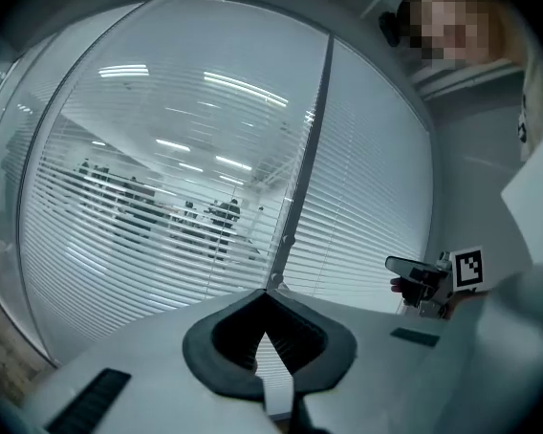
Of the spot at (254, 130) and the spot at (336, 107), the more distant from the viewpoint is the spot at (336, 107).
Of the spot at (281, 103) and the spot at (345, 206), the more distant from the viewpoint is the spot at (345, 206).
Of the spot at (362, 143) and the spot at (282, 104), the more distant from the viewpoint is the spot at (362, 143).
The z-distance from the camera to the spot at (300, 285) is 35 centimeters.
